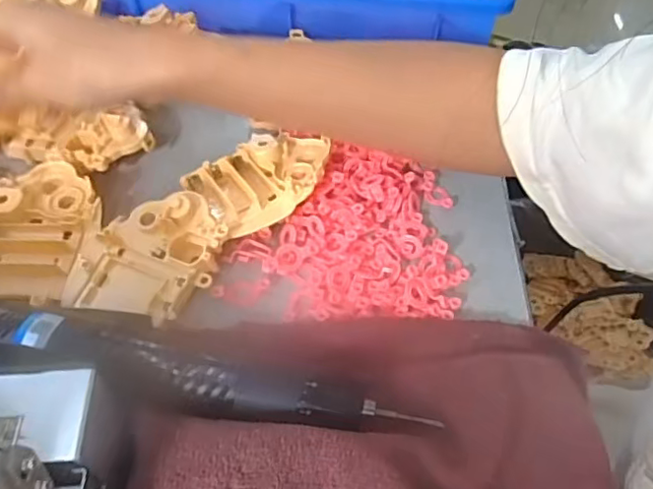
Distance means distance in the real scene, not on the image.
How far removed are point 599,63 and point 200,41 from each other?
0.206m

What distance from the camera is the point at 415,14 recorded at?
0.468m

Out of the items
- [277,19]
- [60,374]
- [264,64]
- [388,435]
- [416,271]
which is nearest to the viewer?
[60,374]

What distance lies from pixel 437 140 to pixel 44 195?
0.833 feet

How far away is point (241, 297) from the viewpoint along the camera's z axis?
14.15 inches

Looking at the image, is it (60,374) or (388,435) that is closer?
(60,374)

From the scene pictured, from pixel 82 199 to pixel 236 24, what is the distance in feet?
0.673

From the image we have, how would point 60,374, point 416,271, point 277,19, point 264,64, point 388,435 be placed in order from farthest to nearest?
point 277,19 → point 416,271 → point 264,64 → point 388,435 → point 60,374

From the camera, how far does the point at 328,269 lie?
36.5cm

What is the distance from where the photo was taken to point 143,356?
0.296m

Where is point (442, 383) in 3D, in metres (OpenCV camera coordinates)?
(0.065, 0.077, 0.318)

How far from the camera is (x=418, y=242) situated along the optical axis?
14.93 inches

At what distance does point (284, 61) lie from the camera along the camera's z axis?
322 millimetres

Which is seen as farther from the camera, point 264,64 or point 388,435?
point 264,64

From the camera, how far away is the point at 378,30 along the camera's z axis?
0.493 meters

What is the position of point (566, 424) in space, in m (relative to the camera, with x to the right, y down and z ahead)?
(0.129, 0.097, 0.301)

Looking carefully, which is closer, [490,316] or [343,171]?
[490,316]

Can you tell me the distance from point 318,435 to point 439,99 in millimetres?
196

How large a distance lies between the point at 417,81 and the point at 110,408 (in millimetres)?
229

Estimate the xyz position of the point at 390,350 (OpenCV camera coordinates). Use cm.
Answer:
(3.7, 6.1, 33.1)

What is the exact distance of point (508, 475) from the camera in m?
0.278

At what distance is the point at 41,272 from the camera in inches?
13.94

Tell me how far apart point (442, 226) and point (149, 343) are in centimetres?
20.0
